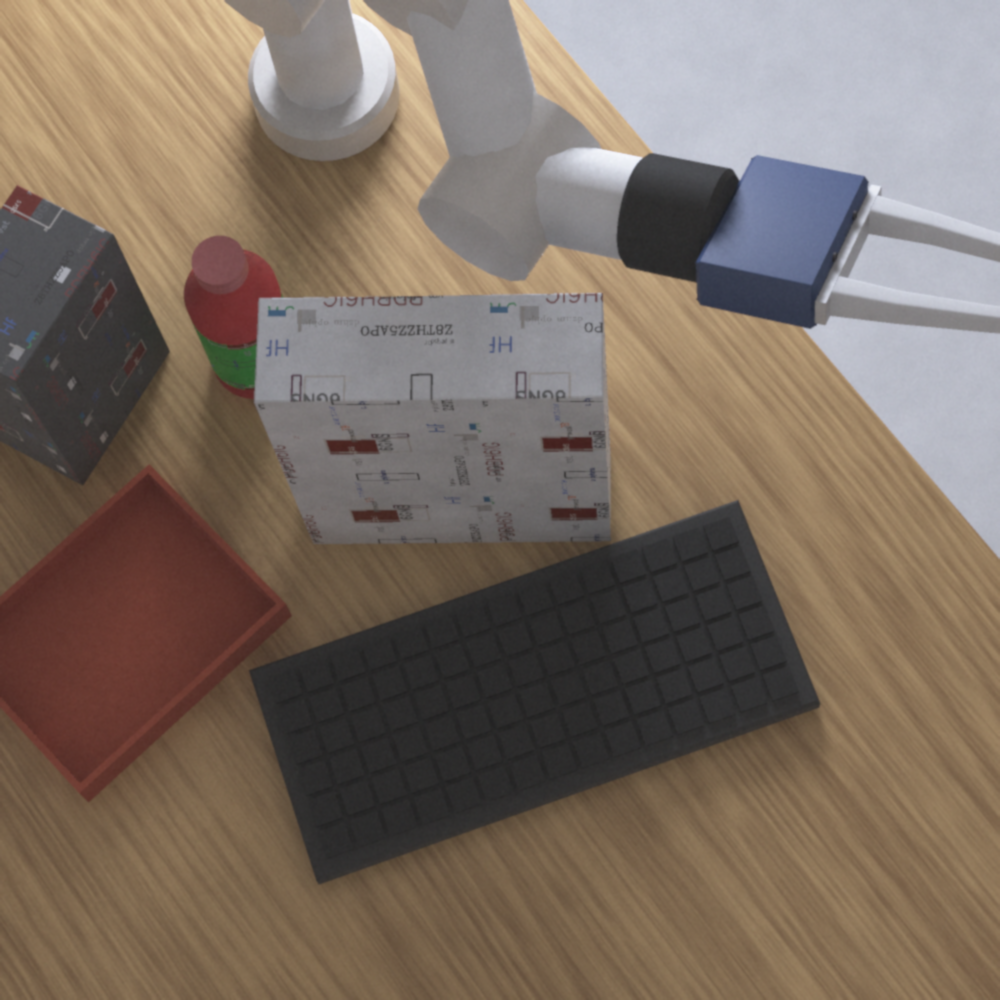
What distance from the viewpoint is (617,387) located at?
57.94 inches

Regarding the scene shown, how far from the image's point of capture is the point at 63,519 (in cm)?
146.5

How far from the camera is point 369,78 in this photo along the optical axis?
4.957ft

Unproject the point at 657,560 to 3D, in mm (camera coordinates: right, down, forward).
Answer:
(91, 35, 1417)

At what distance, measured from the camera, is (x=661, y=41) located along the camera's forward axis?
8.571ft

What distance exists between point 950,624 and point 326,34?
49.7cm

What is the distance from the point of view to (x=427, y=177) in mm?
1525

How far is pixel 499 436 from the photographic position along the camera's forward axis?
1.277 m

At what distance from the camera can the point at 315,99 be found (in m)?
1.494

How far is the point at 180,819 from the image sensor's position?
55.13 inches

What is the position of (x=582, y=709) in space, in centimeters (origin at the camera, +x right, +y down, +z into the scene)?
(4.7, 11.9, 139.0)

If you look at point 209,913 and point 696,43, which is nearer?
point 209,913

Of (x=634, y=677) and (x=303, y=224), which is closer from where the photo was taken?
(x=634, y=677)

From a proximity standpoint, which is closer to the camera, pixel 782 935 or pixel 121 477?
pixel 782 935

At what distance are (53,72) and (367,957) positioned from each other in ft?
1.974

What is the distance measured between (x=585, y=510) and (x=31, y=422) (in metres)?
0.317

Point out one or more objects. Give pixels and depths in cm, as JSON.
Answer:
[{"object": "tray", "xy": [126, 631], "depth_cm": 143.6}]

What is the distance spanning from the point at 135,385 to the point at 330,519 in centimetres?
15.9
